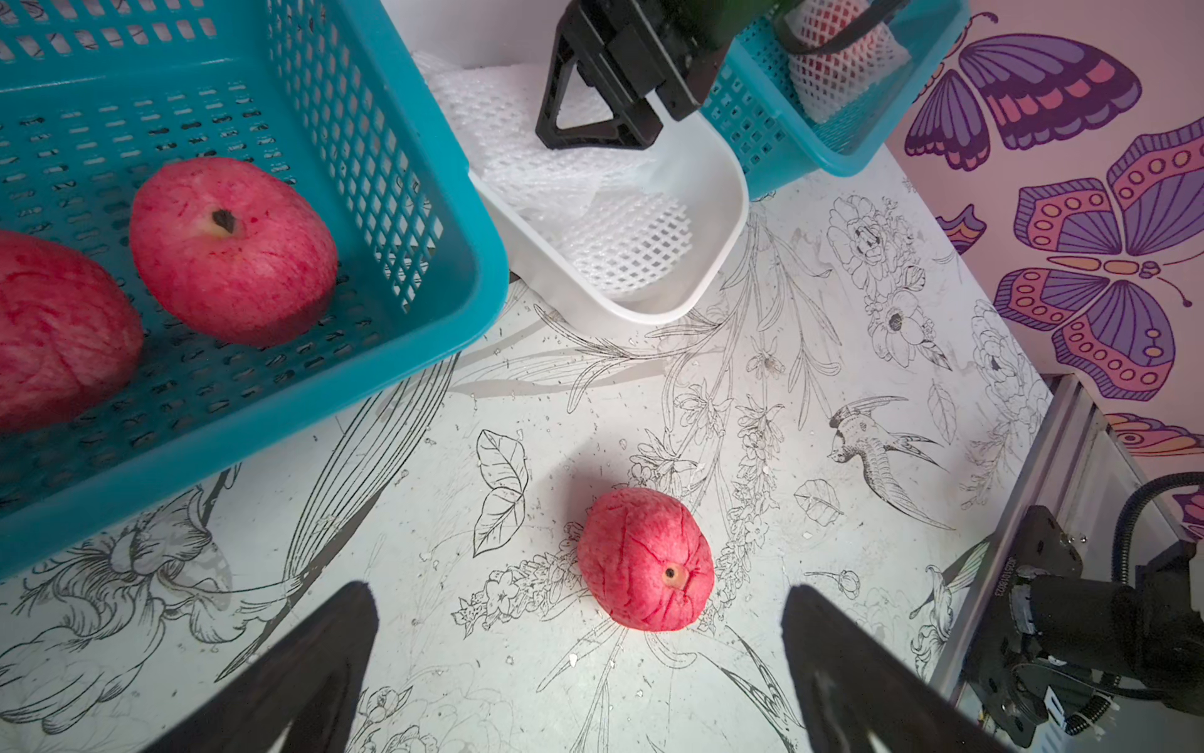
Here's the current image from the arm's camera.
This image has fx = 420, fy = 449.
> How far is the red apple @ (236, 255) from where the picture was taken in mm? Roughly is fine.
165
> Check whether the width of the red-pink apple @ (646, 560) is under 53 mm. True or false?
False
